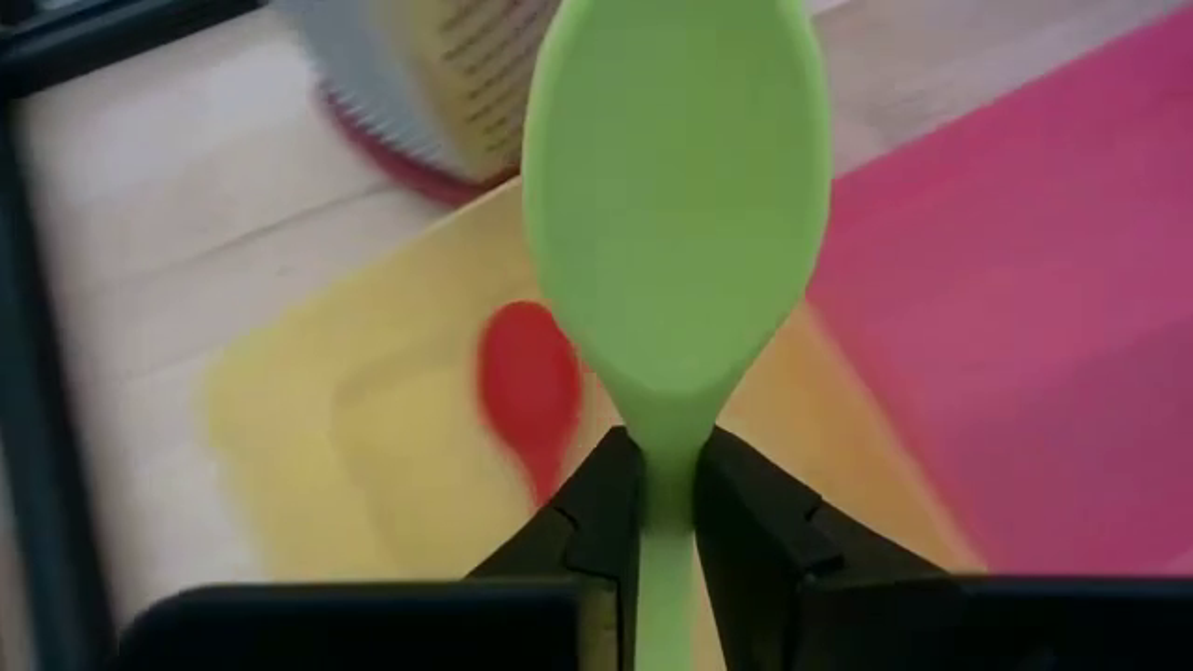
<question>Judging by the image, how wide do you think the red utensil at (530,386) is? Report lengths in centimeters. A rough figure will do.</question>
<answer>I'd say 4 centimeters.</answer>
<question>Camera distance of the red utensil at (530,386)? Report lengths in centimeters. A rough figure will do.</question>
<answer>Its depth is about 25 centimeters.</answer>
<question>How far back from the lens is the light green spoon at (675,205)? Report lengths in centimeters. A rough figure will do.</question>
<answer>The camera is 9 centimeters from the light green spoon at (675,205).</answer>
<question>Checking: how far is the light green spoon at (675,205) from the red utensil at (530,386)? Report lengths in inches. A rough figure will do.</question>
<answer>Somewhere around 7 inches.</answer>
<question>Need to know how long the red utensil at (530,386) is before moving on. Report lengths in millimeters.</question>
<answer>Approximately 74 millimeters.</answer>
